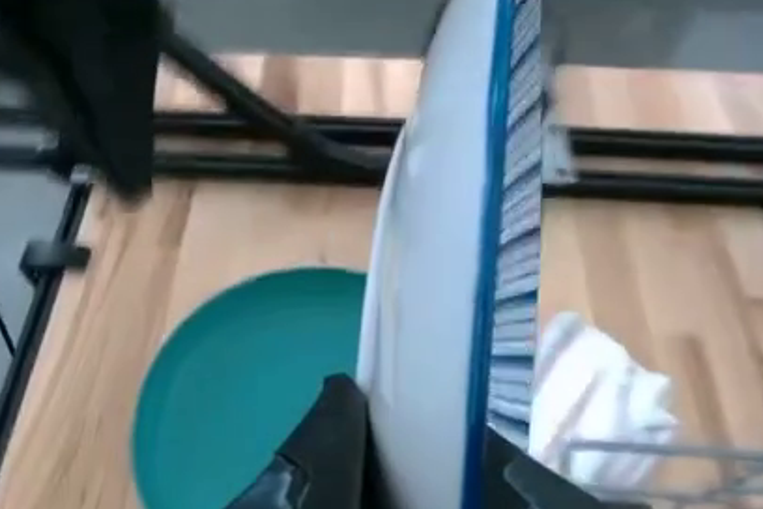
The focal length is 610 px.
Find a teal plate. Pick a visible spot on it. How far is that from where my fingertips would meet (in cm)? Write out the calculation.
Where the fingertips would meet: pixel (373, 413), depth ≈ 10.9 cm
Teal plate: pixel (247, 358), depth ≈ 45.7 cm
Ahead = object depth - fingertip depth = 45.7 - 10.9 = 34.8 cm
Right of the fingertips ≈ -6.1 cm
Down from the fingertips ≈ 1.7 cm
Distance = √(ahead² + right² + down²) = √(34.8² + (-6.1)² + 1.7²) = 35.4 cm
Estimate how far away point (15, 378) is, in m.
0.476
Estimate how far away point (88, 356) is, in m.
0.485
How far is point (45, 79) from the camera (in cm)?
22.3
